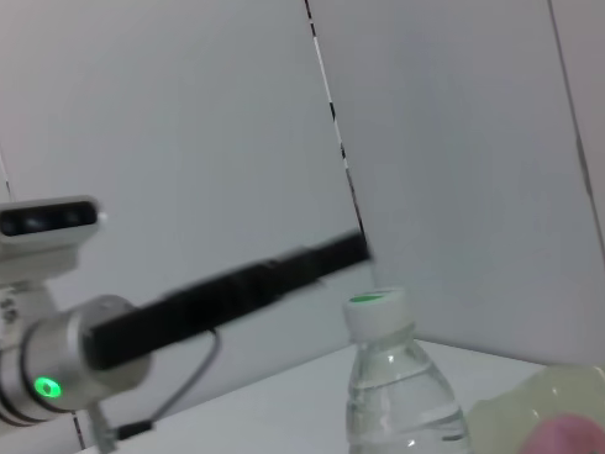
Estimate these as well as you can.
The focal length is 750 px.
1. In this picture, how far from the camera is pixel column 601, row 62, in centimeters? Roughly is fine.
~59cm
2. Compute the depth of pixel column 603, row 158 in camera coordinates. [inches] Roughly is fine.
~24in
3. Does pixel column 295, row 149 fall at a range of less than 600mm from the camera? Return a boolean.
false
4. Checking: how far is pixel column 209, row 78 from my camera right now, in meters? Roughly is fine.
~0.93m
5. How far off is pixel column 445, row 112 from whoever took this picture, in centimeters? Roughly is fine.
~78cm
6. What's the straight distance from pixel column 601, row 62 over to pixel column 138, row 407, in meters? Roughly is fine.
~0.63m
